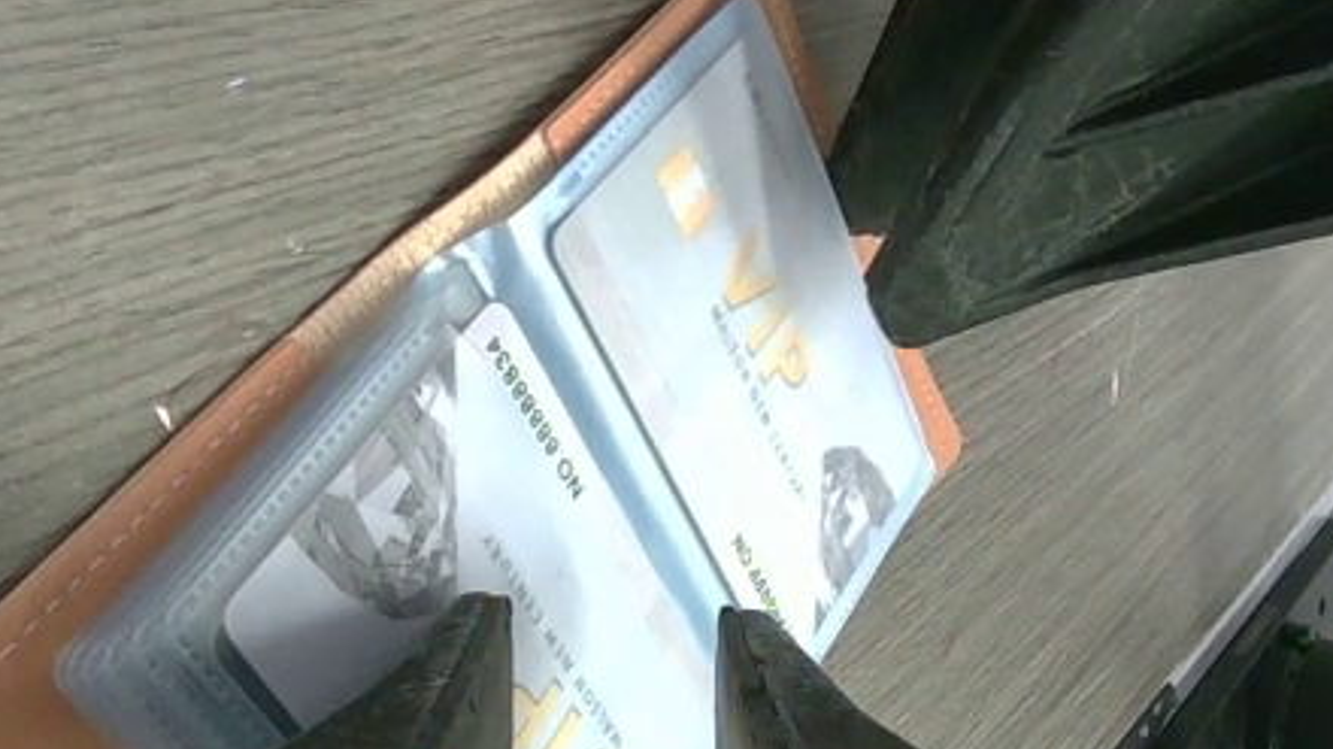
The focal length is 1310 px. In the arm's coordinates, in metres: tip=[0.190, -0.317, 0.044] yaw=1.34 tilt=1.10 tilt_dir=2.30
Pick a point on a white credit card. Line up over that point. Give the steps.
White credit card: at (707, 244)
Spot straight below the gripper: (433, 608)
Error right in the image ≈ 0.039 m
Error up in the image ≈ 0.048 m
Image right, in the arm's axes = (cos(yaw), sin(yaw)) = (cos(1.34), sin(1.34)) = (0.229, 0.973)
Image up, in the arm's axes = (-sin(yaw), cos(yaw)) = (-0.973, 0.229)
Move = error right × image right + error up × image up = 0.039 × (0.229, 0.973) + 0.048 × (-0.973, 0.229) = (-0.038, 0.049) m
New position = tip + move = (0.190, -0.317) + (-0.038, 0.049) = (0.152, -0.268) m
Length of the move = √((-0.038)² + 0.049²) = 0.062 m
Lined up to begin with (within 0.02 m)? 0.062 ≥ 0.02, so no
